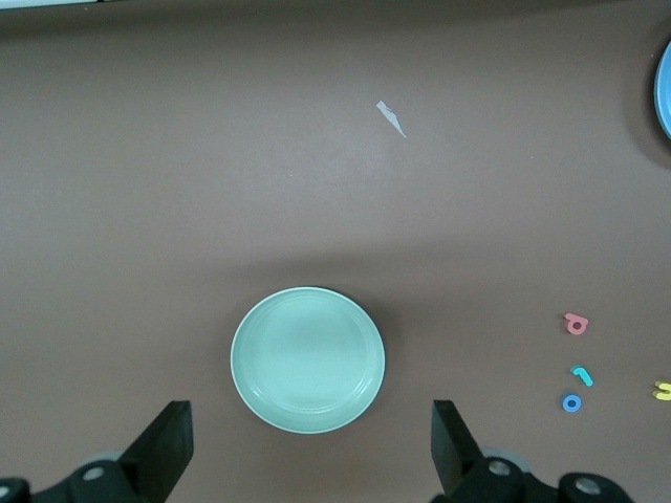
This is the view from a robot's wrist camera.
Operator: Which vertical direction in the frame gets the plate @ (306, 350) over to the white scrap? Format: JSON
Robot: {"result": "up"}
Operator: Hey, the gripper's getting a bit close to the white scrap — which way should it scoot sideways to back off? Format: JSON
Robot: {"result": "left"}
Operator: Does the gripper undershoot the plate @ (306, 350) with its fingertips when it advances 800 mm in its pointing direction? Format: JSON
Robot: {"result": false}
Operator: Looking across the image horizontally, which side of the gripper fingers is the plate @ (306, 350) on? Format: JSON
Robot: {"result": "left"}
